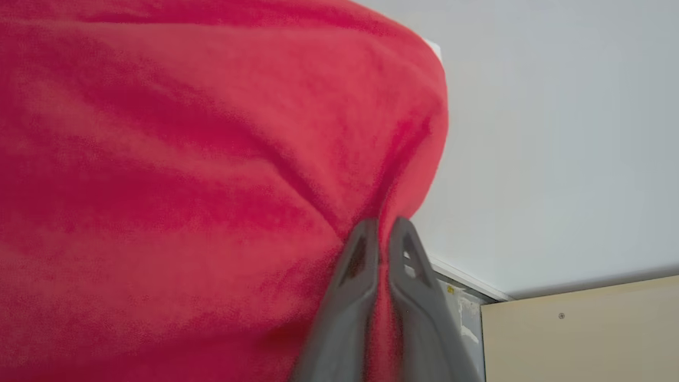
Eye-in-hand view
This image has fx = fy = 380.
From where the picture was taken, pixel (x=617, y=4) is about 28.5 cm away.
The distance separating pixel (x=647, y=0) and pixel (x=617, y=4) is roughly 2.3 cm.
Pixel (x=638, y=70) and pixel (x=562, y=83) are 6.4 cm apart.
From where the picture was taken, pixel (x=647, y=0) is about 27.6 cm away.
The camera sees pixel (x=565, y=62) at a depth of 32.3 cm.
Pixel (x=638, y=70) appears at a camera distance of 30.1 cm.
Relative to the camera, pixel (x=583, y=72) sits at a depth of 32.1 cm.
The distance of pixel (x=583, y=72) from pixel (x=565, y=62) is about 1.9 cm.
